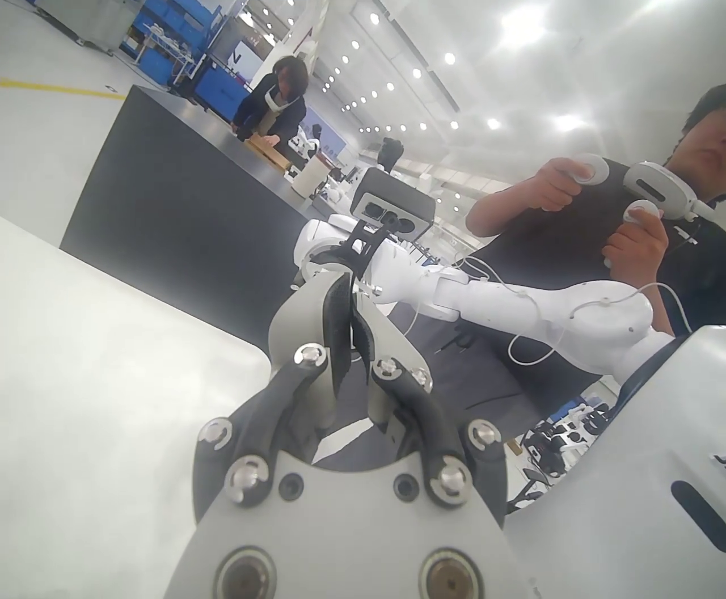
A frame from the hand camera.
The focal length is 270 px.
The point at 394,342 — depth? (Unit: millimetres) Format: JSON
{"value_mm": 102}
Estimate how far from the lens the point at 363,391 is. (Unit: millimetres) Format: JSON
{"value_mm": 643}
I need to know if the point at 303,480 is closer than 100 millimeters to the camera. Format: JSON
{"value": true}
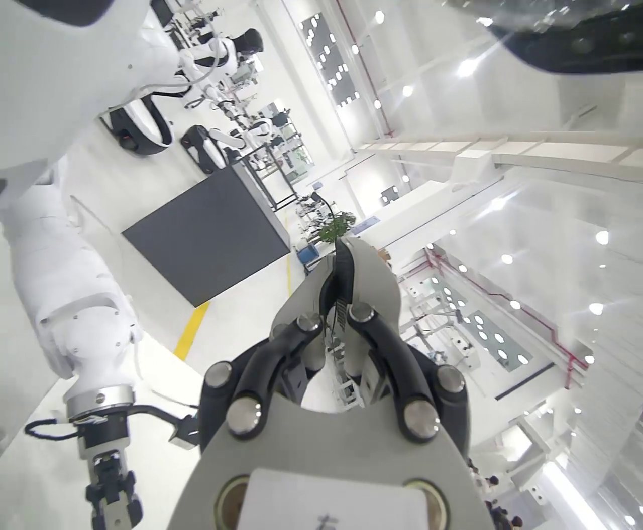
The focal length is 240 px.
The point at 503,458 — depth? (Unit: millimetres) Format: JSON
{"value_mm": 4067}
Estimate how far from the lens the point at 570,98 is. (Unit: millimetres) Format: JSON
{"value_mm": 2525}
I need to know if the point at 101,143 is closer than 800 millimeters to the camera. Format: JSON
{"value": false}
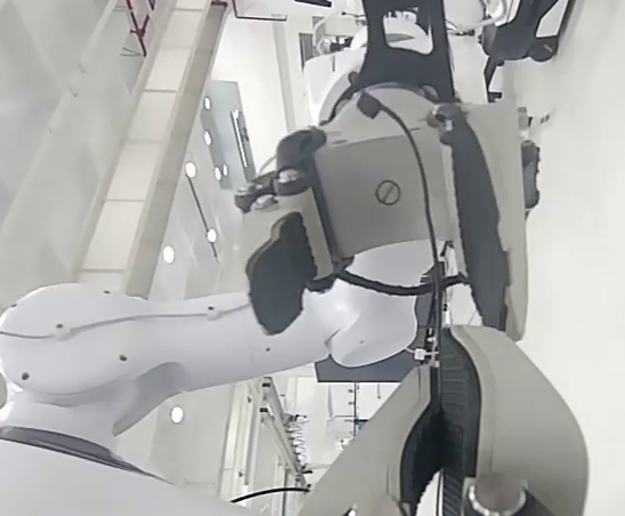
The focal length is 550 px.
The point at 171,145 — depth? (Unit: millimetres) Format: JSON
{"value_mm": 5892}
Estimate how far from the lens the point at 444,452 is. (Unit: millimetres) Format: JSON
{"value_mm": 103}
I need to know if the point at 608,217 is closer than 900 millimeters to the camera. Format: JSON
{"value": false}
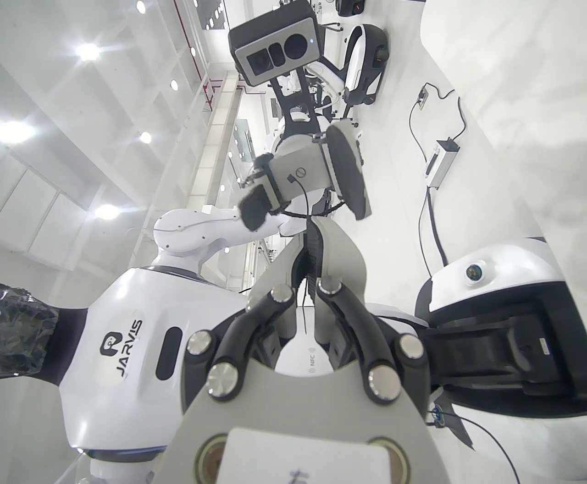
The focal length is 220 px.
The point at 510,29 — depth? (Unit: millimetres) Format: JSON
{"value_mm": 197}
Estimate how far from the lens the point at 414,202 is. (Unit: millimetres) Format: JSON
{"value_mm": 1559}
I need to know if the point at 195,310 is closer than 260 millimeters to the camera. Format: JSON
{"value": false}
